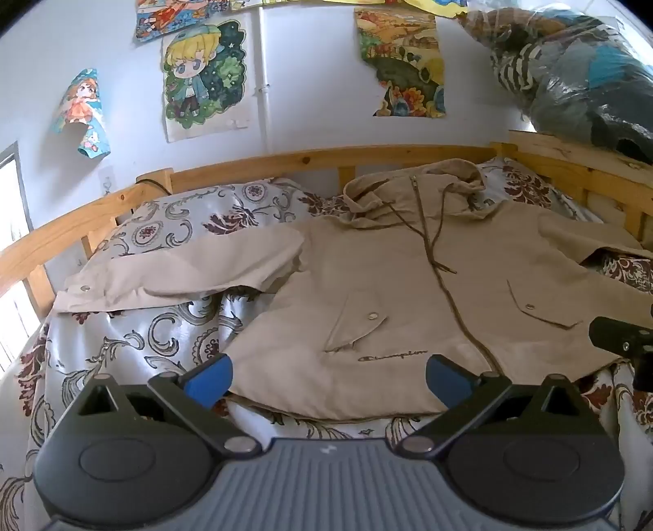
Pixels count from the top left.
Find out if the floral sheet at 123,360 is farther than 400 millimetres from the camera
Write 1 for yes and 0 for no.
0
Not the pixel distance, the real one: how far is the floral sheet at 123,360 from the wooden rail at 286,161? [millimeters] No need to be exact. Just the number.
648
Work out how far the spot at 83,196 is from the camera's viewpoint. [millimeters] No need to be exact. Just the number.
750
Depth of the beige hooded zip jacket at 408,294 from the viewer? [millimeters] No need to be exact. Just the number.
444
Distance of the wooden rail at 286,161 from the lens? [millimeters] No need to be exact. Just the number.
756
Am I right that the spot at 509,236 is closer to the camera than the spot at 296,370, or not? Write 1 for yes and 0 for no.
0
